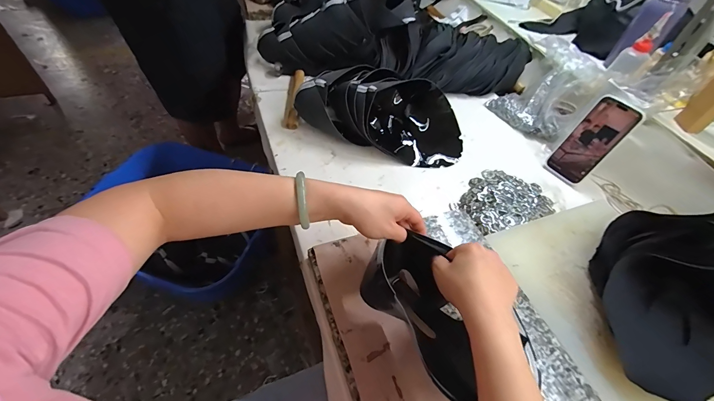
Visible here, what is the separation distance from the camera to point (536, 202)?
0.596m

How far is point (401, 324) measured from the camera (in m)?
0.420

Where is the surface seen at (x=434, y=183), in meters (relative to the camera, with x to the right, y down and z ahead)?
(0.151, -0.033, 0.632)

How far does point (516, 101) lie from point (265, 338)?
3.422 ft

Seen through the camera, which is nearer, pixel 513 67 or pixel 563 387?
pixel 563 387

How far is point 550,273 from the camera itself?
1.627 feet

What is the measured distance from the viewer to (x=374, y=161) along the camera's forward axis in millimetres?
660

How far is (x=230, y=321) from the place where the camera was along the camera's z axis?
3.623 feet

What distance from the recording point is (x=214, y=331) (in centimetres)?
108.4

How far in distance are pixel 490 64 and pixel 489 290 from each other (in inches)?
27.50

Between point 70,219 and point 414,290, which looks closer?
point 70,219

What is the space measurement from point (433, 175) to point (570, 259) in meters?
0.270

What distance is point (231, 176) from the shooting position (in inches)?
14.09

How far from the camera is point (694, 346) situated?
1.375ft

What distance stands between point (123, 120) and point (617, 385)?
2136 mm

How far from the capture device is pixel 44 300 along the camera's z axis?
0.716 feet

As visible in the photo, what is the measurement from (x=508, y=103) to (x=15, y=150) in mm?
2129

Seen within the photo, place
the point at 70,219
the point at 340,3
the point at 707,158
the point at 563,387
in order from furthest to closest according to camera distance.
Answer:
the point at 340,3
the point at 707,158
the point at 563,387
the point at 70,219

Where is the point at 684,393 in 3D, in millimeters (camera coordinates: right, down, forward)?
(392, 231, 386)

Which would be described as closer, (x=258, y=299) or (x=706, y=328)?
(x=706, y=328)

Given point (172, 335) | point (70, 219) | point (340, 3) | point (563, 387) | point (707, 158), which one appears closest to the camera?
point (70, 219)

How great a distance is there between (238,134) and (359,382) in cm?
148.1

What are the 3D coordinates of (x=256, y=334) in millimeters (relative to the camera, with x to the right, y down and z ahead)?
(-340, 456, 1096)
